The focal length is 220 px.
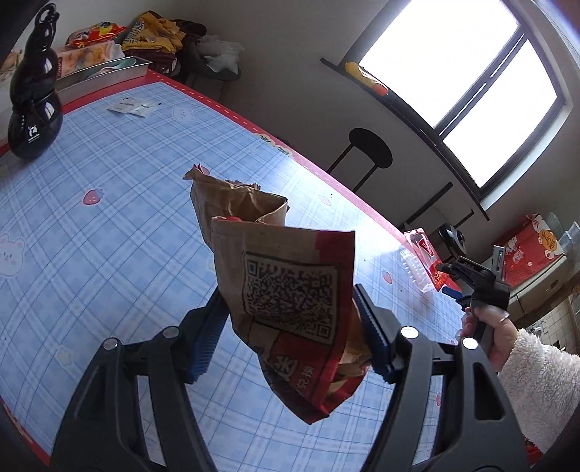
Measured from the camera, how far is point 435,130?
1.048 metres

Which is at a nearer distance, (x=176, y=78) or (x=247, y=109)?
(x=176, y=78)

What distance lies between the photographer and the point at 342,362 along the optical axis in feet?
0.265

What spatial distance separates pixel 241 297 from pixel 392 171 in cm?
130.4

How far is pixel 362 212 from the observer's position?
455mm

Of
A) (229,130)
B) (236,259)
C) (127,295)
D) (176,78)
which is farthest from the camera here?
(176,78)

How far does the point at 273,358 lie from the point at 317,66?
1.162 m

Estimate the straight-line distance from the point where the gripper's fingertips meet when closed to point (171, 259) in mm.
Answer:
140

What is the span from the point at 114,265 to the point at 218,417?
16.8 cm

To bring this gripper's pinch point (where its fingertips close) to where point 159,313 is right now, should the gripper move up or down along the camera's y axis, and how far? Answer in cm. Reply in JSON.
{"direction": "down", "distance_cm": 3.7}

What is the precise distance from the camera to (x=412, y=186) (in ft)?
3.974

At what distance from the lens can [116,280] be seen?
15.8cm

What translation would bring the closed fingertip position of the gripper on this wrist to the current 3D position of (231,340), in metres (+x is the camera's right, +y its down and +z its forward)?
(-0.056, 0.066, 0.057)

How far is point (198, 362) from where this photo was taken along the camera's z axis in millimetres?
68

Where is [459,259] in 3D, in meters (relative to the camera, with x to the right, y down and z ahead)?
(0.297, 0.047, 0.310)

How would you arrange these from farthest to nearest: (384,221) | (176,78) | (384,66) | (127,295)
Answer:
(384,66)
(176,78)
(384,221)
(127,295)

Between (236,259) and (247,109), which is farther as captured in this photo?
(247,109)

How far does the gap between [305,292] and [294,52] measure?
45.65 inches

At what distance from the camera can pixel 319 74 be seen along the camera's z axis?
34.76 inches

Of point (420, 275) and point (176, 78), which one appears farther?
point (176, 78)

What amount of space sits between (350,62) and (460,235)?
3.740 feet

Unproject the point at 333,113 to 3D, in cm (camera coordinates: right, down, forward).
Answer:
(21.9, -61.1, 101.7)

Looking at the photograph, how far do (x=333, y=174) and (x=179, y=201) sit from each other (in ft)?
3.737

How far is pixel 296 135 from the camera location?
114.3 centimetres

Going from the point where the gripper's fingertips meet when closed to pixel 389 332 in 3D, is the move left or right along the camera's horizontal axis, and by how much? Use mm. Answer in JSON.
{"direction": "right", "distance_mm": 40}

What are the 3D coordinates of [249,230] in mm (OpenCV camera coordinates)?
(-17, -1, 88)

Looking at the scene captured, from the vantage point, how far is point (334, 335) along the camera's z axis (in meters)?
0.081
